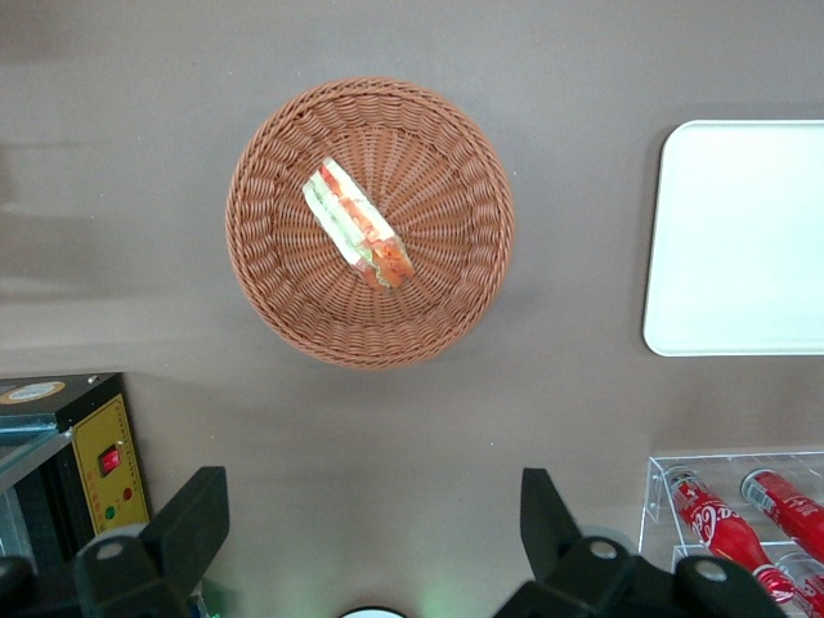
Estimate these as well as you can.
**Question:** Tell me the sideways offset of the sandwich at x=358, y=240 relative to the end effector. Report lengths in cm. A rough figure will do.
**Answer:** left: 4 cm

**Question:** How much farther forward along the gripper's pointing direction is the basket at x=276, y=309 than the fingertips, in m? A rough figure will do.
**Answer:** 0.37 m

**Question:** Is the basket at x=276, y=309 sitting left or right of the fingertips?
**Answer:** left

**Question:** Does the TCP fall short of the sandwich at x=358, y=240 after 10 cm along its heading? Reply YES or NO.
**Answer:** YES

